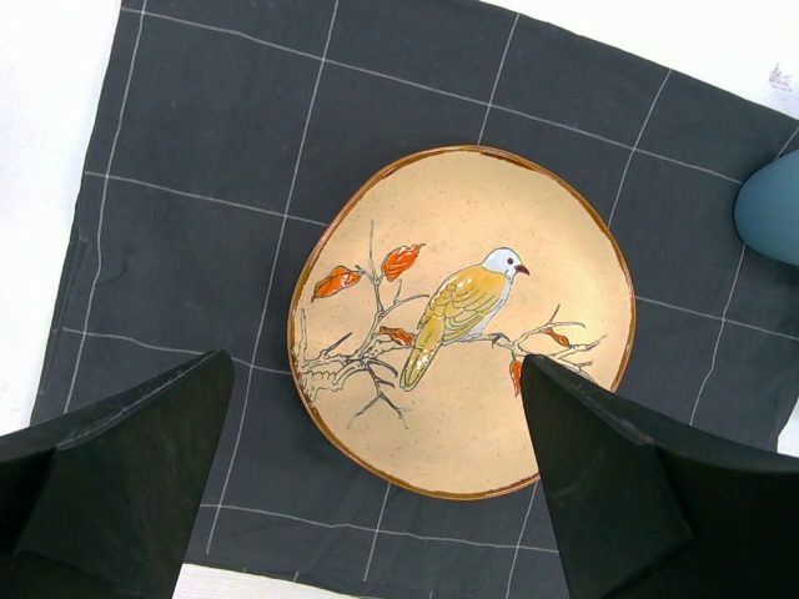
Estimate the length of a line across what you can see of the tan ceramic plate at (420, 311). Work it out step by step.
True size ≈ 19.4 cm
Edges: (344, 451), (573, 190)
Size in the image = √((573 - 344)² + (451 - 190)²) = 347 px
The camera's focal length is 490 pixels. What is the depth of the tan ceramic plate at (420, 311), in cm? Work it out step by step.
Depth = focal length × true size / size in the image = 490 × 19.4 / 347 = 27.4 cm
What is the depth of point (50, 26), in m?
0.25
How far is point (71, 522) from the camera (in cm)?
7.6
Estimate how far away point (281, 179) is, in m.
0.28
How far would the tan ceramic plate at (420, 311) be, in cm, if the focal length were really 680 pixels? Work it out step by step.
Depth = focal length × true size / size in the image = 680 × 19.4 / 347 = 38.0 cm
